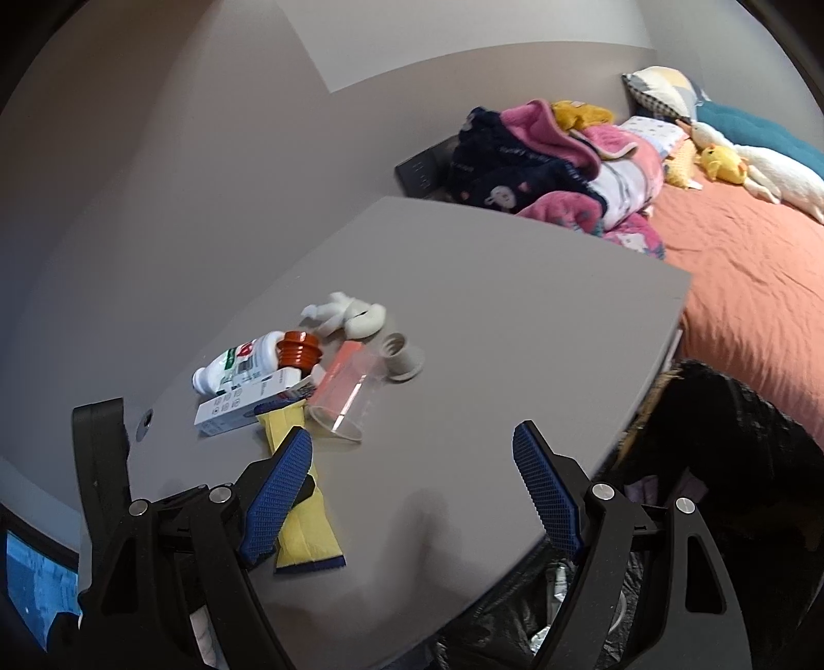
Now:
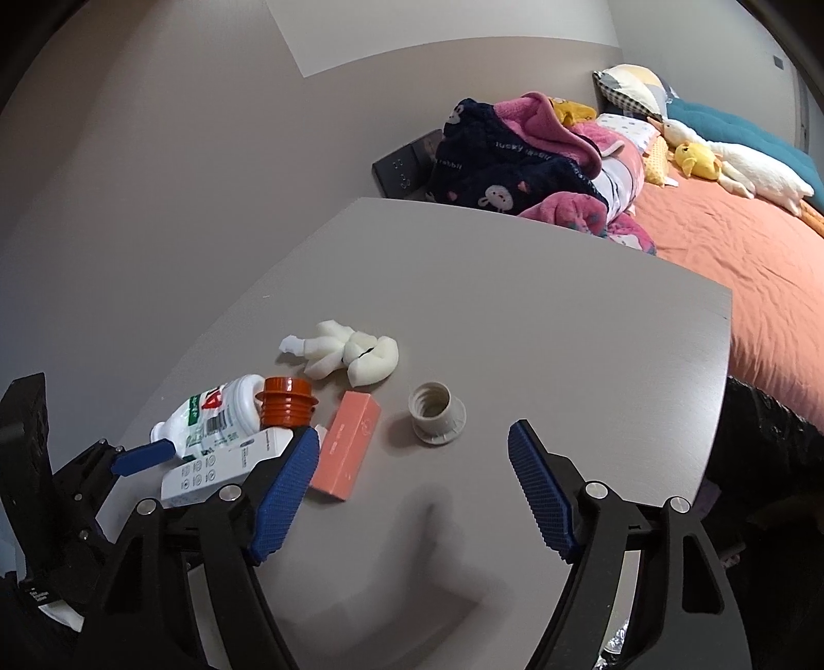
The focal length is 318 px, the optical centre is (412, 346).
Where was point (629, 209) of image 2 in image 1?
[645, 210]
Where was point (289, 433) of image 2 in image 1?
[297, 372]
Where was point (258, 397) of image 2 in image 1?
[278, 346]
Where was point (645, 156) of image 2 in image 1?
[669, 159]
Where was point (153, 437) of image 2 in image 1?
[195, 379]
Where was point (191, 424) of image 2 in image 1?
[227, 368]
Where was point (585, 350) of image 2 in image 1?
[529, 318]
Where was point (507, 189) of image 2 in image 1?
[510, 189]
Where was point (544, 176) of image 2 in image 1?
[542, 177]
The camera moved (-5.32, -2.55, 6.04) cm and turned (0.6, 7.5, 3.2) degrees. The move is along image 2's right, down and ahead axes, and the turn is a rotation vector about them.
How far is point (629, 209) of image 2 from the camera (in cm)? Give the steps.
In image 1: (645, 210)
Lens distortion: too large to triangulate
Estimated depth ≈ 60.5 cm
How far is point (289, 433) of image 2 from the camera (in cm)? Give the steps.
In image 1: (297, 372)
Lens distortion: too large to triangulate
Estimated depth ≈ 18.7 cm
